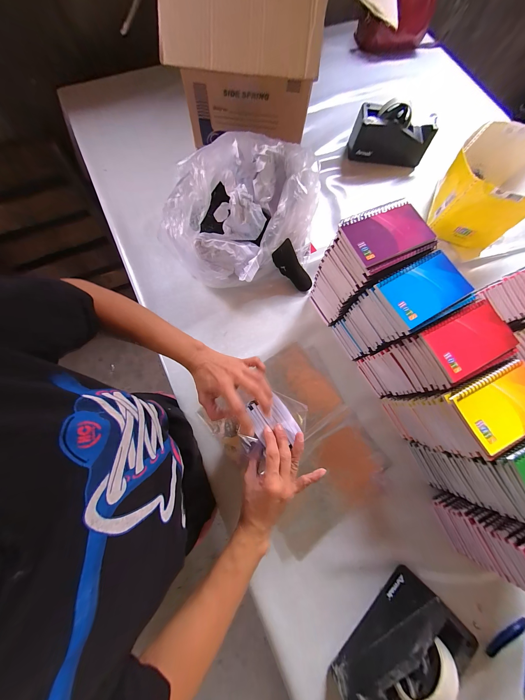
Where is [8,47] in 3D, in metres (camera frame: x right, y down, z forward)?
(-0.664, -0.787, 0.600)

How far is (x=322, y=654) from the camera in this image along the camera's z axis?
0.379 m

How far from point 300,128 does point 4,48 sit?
2.614 feet

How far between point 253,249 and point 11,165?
0.942 metres

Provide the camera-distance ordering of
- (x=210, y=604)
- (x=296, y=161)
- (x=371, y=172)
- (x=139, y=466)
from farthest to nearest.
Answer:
(x=371, y=172), (x=296, y=161), (x=210, y=604), (x=139, y=466)

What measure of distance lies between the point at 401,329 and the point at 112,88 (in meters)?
1.014

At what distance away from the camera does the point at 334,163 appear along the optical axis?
0.660 metres

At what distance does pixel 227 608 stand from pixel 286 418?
229 mm

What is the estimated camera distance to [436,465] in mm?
431

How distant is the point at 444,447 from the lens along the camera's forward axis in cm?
37.8

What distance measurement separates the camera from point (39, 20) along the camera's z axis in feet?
1.938

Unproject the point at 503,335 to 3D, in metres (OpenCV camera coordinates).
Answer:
(0.357, -0.022, 0.354)

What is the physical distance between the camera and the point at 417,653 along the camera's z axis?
320 mm

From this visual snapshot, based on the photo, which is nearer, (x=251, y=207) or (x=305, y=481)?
(x=305, y=481)

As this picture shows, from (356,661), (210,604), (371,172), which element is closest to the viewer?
(210,604)

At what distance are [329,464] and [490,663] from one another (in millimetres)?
410

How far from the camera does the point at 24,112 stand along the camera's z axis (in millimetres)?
691

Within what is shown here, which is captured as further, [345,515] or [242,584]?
[345,515]

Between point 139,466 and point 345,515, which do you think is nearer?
point 139,466

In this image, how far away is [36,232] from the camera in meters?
0.893

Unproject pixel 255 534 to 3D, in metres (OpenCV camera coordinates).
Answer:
(-0.011, 0.243, 0.300)

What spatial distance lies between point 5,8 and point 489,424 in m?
1.328

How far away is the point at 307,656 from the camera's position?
0.380 metres
